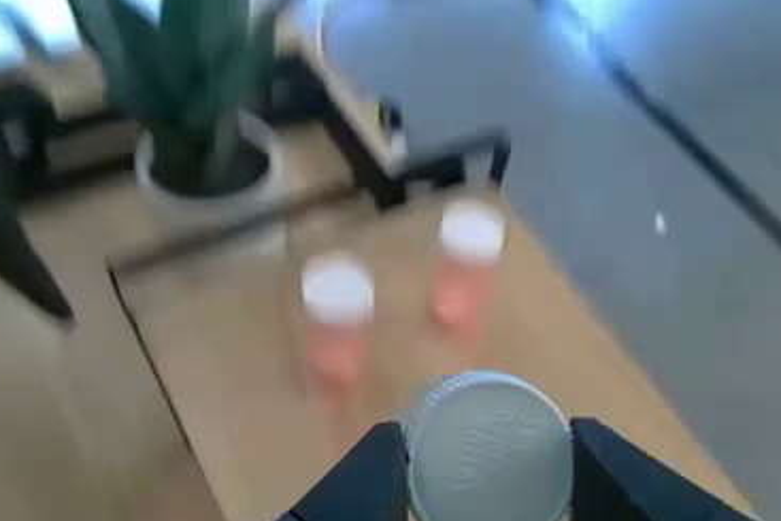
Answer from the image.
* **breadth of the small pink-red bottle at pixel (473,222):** 1 in
